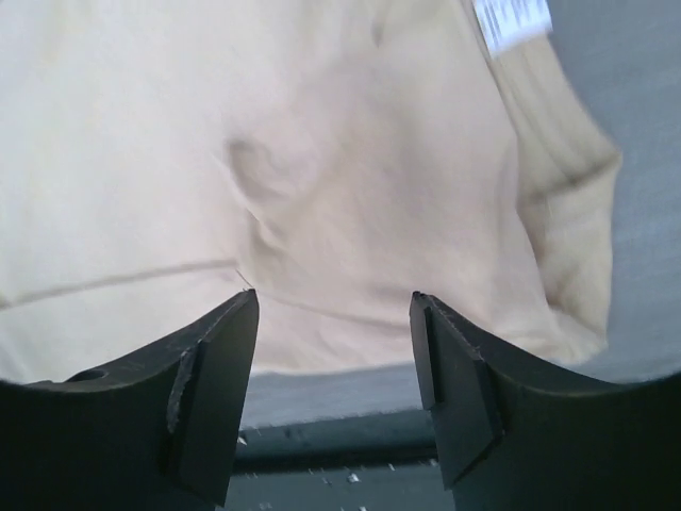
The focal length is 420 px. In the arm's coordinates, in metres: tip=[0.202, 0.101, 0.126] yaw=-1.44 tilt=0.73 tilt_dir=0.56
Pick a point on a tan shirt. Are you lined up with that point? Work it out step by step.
Tan shirt: pixel (338, 153)
Where the gripper would land if lowered vertically: (403, 246)
Error right in the picture ≈ -0.041 m
Error up in the picture ≈ 0.055 m
Picture right, in the arm's axes = (cos(yaw), sin(yaw)) = (cos(-1.44), sin(-1.44)) = (0.130, -0.991)
Picture up, in the arm's axes = (-sin(yaw), cos(yaw)) = (0.991, 0.130)
Move = error right × picture right + error up × picture up = -0.041 × (0.130, -0.991) + 0.055 × (0.991, 0.130) = (0.049, 0.048) m
Goal = tip + move = (0.202, 0.101) + (0.049, 0.048) = (0.251, 0.149) m
Length of the move = √(0.049² + 0.048²) = 0.069 m
Lined up (within 0.02 m)? 0.069 ≥ 0.02, so no
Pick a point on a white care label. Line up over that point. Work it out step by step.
White care label: pixel (509, 21)
Where the gripper would land if lowered vertically: (403, 246)
Error right in the picture ≈ 0.050 m
Error up in the picture ≈ 0.119 m
Picture right, in the arm's axes = (cos(yaw), sin(yaw)) = (cos(-1.44), sin(-1.44)) = (0.130, -0.991)
Picture up, in the arm's axes = (-sin(yaw), cos(yaw)) = (0.991, 0.130)
Move = error right × picture right + error up × picture up = 0.050 × (0.130, -0.991) + 0.119 × (0.991, 0.130) = (0.124, -0.034) m
Goal = tip + move = (0.202, 0.101) + (0.124, -0.034) = (0.326, 0.067) m
Length of the move = √(0.124² + (-0.034)²) = 0.129 m
Lined up before the move (within 0.02 m)? 0.129 ≥ 0.02, so no
